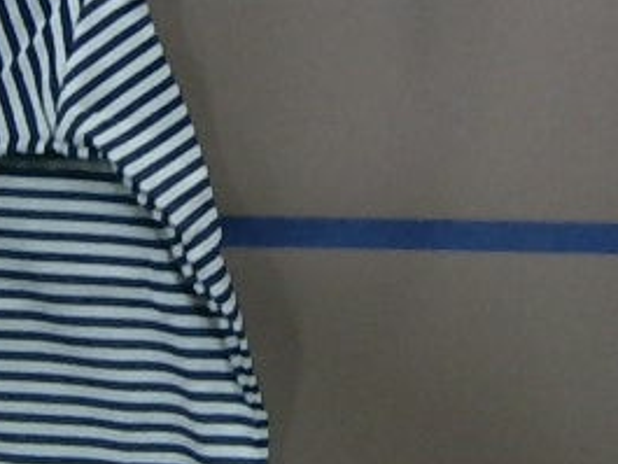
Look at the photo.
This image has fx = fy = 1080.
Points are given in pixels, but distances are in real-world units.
Pixel [54, 329] from pixel [211, 367], distance? Answer in a sentence.
I get 4.8 cm.
Along the viewing direction, how far away is pixel [215, 437]? Answer in a sentence.
The camera is 33.5 cm from pixel [215, 437].
I'd like the distance from the camera to pixel [612, 190]. Tell me briefly.
Looks like 31.9 cm.
i need the depth for pixel [54, 329]
Tell me briefly.
Roughly 33.5 cm.
Please tell me the depth of pixel [211, 367] as seen from the camera. Tell me briefly.
Depth: 33.1 cm.
From this vantage point, how far off is pixel [22, 136]? Tell me briefly.
Somewhere near 32.2 cm.
Work out how far pixel [199, 332] is from the camera's viewpoint. Tell me briefly.
Close to 33.0 cm.
